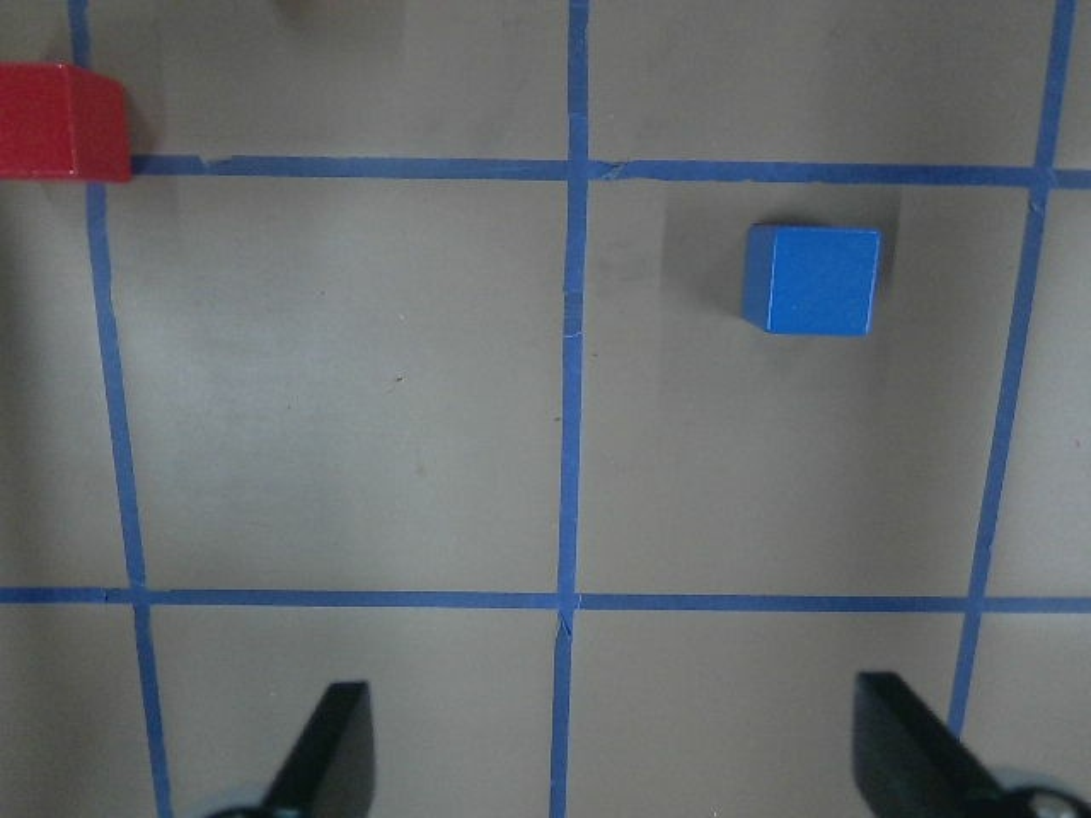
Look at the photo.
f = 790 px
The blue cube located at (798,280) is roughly 0.062 m across.
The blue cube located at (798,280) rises 0.052 m from the tabletop.
